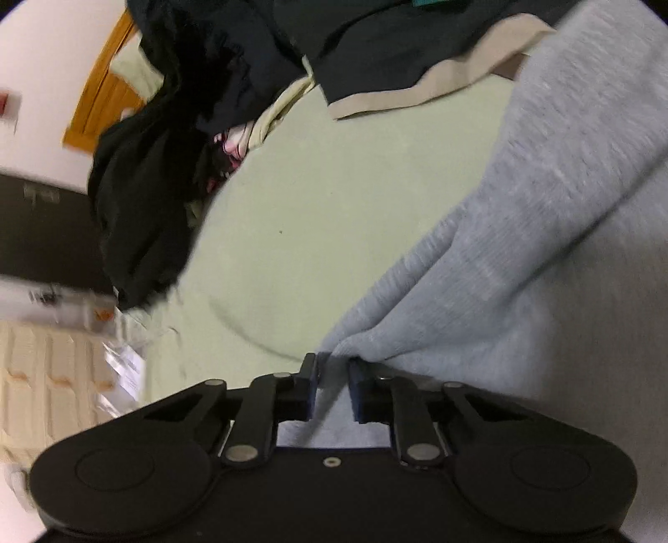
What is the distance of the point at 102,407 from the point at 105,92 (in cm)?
133.1

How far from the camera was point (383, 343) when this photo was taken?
0.115 meters

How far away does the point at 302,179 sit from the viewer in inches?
8.80

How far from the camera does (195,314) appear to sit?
31.1 cm

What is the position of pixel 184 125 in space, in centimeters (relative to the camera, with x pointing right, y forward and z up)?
(-19.3, 32.4, 20.8)

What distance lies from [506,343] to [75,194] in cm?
189.5

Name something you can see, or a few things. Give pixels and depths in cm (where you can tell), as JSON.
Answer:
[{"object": "beige hem", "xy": [445, 78], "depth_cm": 14.7}, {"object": "grey garment", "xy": [542, 250]}, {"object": "green cover", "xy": [334, 208], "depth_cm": 19.3}]

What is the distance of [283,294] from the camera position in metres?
0.210

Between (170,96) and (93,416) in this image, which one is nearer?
(170,96)

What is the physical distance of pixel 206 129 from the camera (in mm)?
327

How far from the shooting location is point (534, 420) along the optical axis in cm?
6.0

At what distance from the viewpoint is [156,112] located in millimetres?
306

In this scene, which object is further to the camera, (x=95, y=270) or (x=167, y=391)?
(x=95, y=270)

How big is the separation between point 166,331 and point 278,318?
0.857 ft

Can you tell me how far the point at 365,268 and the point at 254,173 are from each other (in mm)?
182

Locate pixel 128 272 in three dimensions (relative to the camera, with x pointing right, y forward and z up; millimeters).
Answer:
(-301, 379, 23)

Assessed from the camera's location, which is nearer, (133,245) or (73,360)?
(133,245)

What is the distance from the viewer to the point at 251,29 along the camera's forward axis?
0.812 feet
